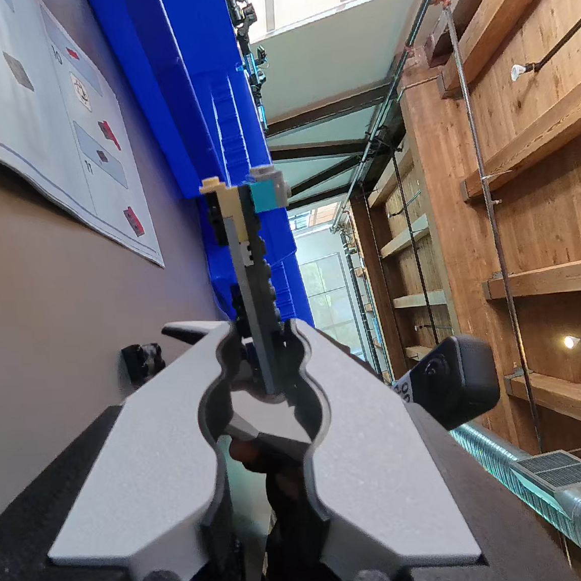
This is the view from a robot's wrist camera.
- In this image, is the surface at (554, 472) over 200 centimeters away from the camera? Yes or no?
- yes
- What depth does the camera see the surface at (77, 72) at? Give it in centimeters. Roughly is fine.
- 26 centimeters
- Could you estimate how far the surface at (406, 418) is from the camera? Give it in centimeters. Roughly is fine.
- 9 centimeters
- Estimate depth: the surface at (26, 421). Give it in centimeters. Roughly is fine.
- 11 centimeters
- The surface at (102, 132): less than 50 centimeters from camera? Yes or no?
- yes
